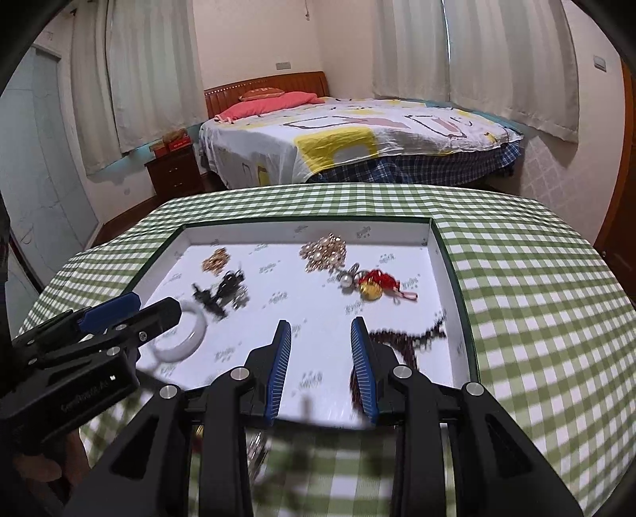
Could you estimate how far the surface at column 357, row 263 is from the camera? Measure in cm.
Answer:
25.4 cm
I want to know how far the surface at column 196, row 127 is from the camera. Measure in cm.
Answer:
185.1 cm
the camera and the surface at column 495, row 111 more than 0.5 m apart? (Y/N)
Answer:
Y
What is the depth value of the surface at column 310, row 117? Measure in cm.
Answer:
80.2 cm
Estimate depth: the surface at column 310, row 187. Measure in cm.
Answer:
47.3 cm
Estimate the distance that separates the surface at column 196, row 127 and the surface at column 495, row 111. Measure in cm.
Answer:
245.9 cm
